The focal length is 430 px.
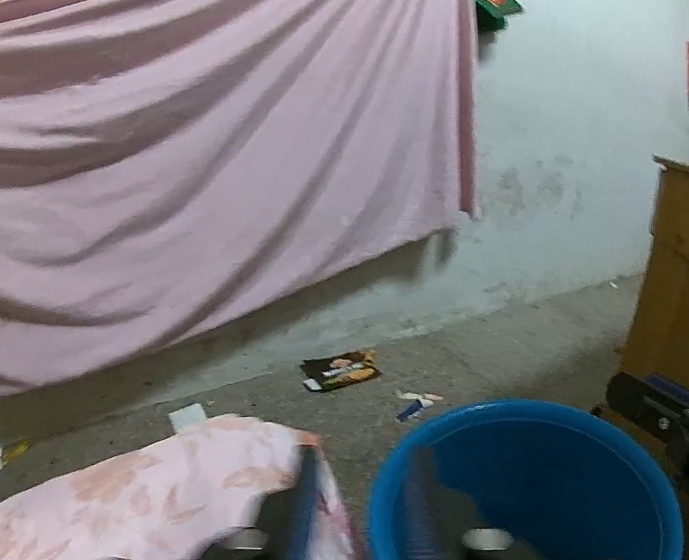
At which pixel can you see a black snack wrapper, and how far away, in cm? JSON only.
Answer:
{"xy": [342, 371], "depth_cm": 123.0}

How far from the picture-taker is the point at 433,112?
107.5 cm

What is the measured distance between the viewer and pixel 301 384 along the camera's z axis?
1.179 m

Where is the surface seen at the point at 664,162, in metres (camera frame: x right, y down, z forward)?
(0.561, -0.239, 0.587)

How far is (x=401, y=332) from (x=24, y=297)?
3.650 ft

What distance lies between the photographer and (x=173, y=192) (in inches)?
35.31

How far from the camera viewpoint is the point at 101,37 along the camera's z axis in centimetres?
70.5

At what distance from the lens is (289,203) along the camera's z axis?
3.255 feet

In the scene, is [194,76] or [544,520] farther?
[194,76]

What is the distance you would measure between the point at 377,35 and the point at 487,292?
3.164ft

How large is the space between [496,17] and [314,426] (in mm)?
1249

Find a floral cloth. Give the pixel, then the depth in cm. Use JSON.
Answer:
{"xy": [114, 520], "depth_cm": 22.3}

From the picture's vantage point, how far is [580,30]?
1.276 m

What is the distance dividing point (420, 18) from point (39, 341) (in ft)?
4.038

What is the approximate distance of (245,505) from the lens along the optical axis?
0.772ft

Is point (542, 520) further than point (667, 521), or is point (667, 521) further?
point (542, 520)

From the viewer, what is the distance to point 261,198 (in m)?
0.973

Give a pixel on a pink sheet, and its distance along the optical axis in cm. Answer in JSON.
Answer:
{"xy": [135, 158], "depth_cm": 84.5}

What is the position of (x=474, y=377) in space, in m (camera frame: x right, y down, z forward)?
(0.385, 0.281, 1.193)

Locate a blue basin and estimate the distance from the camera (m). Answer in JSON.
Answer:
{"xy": [524, 429], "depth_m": 0.379}

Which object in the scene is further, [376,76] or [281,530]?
[376,76]
